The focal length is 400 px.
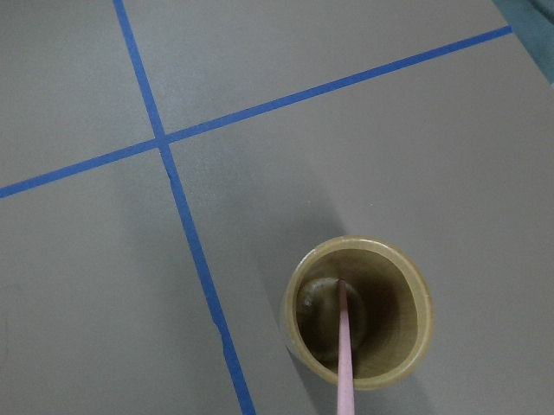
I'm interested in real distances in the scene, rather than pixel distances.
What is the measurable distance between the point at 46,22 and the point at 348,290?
424 millimetres

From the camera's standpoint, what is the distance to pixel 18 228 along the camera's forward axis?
36.1 cm

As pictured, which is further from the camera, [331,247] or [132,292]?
[132,292]

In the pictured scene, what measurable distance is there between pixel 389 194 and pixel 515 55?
0.718ft

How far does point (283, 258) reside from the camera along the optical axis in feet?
1.165

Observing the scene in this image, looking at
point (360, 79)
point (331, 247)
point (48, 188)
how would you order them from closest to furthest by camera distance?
point (331, 247) → point (48, 188) → point (360, 79)

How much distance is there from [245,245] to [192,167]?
3.65 inches

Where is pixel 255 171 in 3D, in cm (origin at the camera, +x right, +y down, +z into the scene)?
(-2.1, -3.3, 38.1)

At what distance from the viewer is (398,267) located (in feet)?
0.743

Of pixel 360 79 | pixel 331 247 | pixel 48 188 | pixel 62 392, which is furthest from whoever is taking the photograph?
pixel 360 79

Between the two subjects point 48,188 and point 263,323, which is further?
point 48,188

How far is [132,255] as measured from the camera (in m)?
0.354

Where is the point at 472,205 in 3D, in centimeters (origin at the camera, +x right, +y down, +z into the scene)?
(18.1, -0.1, 37.3)

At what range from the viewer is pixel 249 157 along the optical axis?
1.263ft

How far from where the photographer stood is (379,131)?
395 mm

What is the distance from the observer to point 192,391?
0.321m

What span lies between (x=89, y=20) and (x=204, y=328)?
352 millimetres

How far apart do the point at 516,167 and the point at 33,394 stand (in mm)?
470

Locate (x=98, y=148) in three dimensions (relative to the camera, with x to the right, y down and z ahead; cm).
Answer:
(-17.4, -5.6, 38.7)

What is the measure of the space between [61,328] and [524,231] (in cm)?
41.5

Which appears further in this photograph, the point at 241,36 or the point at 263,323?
the point at 241,36

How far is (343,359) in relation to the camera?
19.8 centimetres

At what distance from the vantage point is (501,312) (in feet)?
1.126
